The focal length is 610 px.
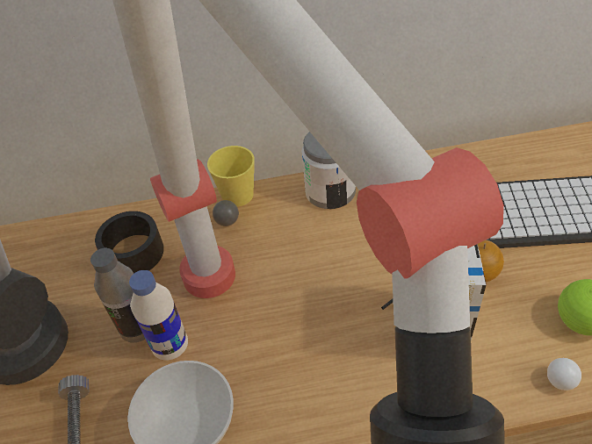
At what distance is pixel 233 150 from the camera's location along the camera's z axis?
1018 mm

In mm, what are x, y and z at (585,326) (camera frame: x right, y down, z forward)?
(373, 135, 791)

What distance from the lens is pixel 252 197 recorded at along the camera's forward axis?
1.043 metres

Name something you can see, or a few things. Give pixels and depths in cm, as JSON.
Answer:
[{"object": "bowl", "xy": [181, 411], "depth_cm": 79.3}, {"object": "ball", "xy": [225, 213], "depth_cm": 97.3}]

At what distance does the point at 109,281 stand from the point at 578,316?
602 mm

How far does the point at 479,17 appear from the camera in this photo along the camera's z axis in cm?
110.4

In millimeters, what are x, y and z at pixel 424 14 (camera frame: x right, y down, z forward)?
(228, -368, 1080)

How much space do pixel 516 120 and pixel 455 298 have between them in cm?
105.4

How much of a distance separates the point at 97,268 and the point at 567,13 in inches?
37.33

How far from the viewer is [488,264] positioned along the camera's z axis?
0.856 meters

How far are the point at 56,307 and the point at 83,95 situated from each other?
401 mm

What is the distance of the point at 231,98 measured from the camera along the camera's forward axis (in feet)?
3.740

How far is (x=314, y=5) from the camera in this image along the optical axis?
1.030m

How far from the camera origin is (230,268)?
90.6cm

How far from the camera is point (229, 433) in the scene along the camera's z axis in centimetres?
77.4
